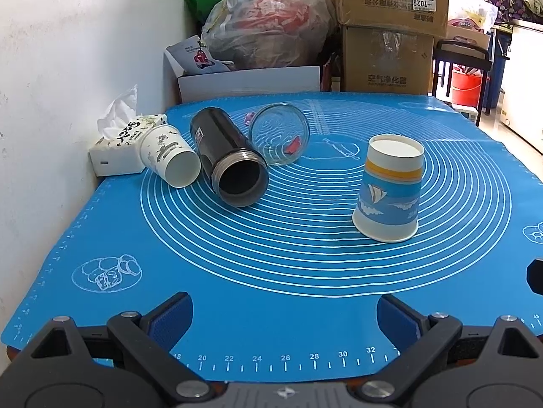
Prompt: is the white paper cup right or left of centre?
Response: Right.

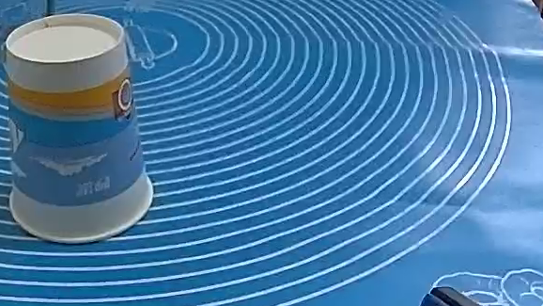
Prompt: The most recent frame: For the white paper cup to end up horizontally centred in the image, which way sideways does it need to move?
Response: Right.

